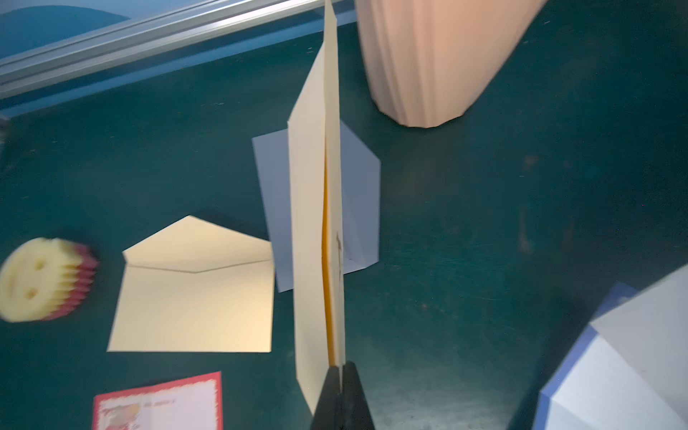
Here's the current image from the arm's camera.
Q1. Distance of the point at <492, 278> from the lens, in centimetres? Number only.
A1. 27.5

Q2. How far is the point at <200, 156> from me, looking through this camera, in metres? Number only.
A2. 0.365

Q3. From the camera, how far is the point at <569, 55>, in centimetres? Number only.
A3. 33.2

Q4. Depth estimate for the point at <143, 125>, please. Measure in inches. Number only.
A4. 15.5

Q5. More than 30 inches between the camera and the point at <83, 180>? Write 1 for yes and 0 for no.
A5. 0

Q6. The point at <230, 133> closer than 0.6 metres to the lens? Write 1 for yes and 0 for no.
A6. 1

